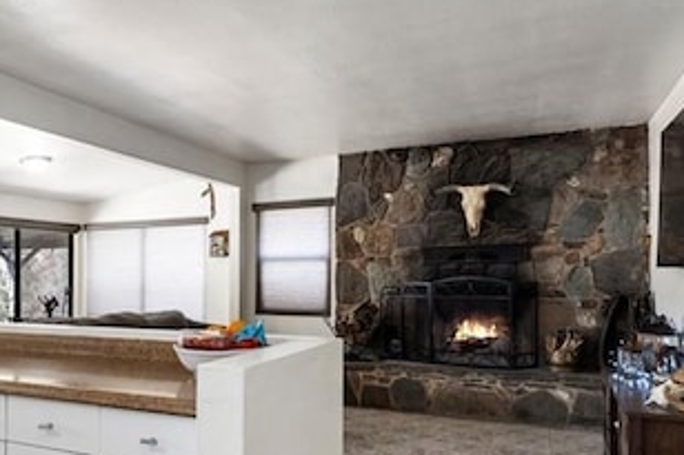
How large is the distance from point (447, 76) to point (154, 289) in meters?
4.82

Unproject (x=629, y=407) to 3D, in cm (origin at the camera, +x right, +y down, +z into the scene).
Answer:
(123, 81, 292)

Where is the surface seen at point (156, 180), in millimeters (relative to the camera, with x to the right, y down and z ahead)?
(-2248, -554, 7115)

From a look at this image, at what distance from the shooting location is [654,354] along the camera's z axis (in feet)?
11.8

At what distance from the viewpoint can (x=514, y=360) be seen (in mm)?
5629

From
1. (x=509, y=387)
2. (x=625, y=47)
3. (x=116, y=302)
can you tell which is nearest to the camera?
(x=625, y=47)

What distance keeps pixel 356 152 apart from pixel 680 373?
3.88 metres

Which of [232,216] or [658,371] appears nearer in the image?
[658,371]

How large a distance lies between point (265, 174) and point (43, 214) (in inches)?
118

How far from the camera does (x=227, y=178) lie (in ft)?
20.8

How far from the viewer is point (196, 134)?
17.3ft

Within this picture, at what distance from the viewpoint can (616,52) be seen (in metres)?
3.81

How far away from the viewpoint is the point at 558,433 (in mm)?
4709

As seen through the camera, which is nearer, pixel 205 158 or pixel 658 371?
pixel 658 371

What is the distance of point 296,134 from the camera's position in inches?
216

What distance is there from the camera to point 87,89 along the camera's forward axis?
3.79m

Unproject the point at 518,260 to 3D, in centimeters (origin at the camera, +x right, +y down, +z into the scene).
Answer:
(149, 32, 580)

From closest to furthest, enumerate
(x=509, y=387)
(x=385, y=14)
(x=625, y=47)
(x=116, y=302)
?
(x=385, y=14)
(x=625, y=47)
(x=509, y=387)
(x=116, y=302)

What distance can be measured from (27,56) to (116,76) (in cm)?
55

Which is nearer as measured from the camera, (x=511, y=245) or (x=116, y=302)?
(x=511, y=245)

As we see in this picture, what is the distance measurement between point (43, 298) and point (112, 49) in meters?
5.31

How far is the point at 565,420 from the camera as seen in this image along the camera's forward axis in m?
5.01

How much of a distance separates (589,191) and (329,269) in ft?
8.01
